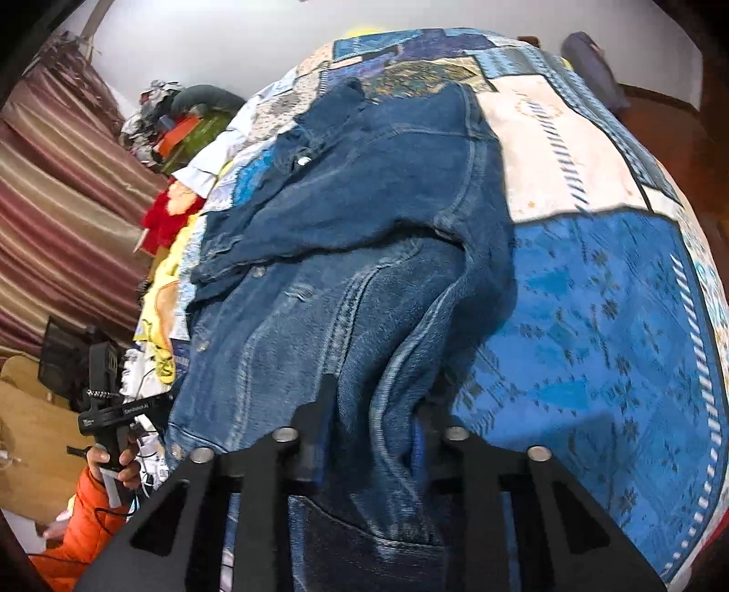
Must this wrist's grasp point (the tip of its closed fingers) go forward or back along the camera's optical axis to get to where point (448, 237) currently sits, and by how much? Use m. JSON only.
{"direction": "forward", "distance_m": 0.034}

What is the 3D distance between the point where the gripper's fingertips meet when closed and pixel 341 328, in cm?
3.0

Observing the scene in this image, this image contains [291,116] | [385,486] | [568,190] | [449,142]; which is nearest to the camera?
[385,486]

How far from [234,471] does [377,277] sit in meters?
0.111

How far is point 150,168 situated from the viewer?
50.14 inches

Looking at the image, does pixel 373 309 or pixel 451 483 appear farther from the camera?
pixel 373 309

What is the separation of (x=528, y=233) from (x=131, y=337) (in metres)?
2.098

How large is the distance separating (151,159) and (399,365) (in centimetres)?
206.3

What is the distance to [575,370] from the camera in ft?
0.385

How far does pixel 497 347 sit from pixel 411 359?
0.203ft

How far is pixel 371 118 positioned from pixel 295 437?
0.310 metres

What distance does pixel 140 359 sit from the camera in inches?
28.95

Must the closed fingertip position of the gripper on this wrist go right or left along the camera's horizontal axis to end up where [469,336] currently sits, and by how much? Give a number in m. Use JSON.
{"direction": "right", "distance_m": 0.057}

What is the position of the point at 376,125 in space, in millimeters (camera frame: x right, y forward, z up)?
(8, 249, 191)

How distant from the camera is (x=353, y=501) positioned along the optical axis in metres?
0.098

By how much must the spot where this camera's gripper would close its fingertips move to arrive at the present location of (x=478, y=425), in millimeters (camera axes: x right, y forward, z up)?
(57, 0, -25)

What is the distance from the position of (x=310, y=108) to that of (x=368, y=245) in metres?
0.306

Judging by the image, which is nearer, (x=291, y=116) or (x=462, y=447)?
(x=462, y=447)

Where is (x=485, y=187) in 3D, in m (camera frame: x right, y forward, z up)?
(0.084, 0.176, 0.086)

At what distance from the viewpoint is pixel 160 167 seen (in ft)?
4.209

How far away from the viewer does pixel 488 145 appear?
19.5 centimetres

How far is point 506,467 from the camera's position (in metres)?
0.062

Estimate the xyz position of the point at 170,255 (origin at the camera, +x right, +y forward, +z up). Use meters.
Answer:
(-0.422, 0.482, 0.111)

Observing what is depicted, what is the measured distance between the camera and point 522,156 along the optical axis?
0.192 metres

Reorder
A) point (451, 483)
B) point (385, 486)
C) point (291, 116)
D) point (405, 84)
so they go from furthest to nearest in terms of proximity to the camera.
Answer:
point (291, 116)
point (405, 84)
point (385, 486)
point (451, 483)

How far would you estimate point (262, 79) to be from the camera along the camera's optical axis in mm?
1195

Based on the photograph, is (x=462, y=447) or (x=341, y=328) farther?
(x=341, y=328)
